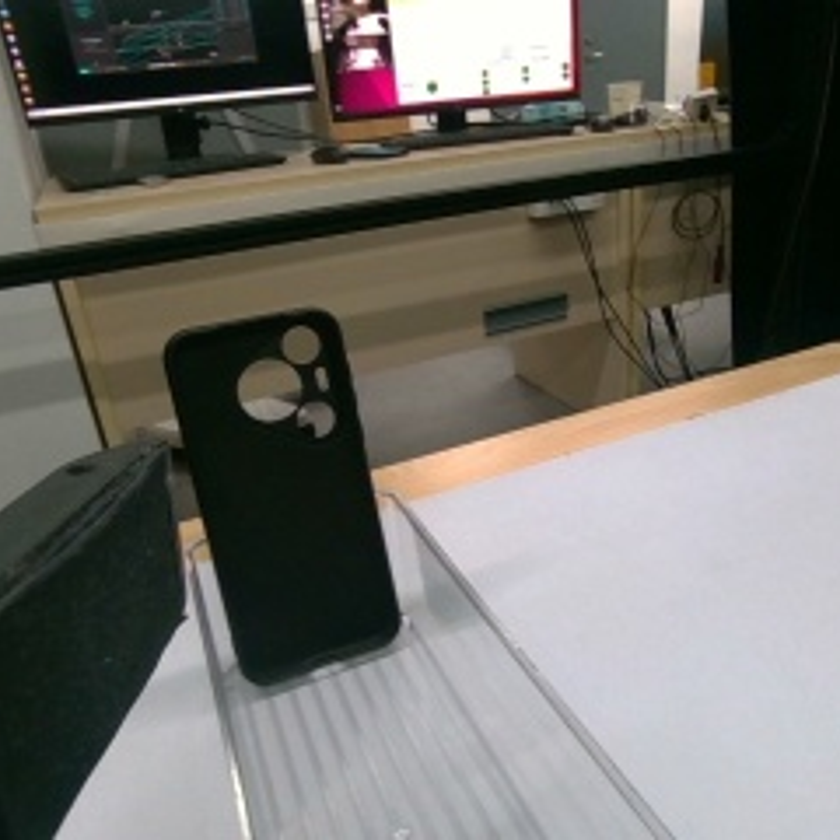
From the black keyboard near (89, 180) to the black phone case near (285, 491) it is 1333mm.
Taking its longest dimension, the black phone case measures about 165mm.
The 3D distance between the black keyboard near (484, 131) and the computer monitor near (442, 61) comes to 183mm.
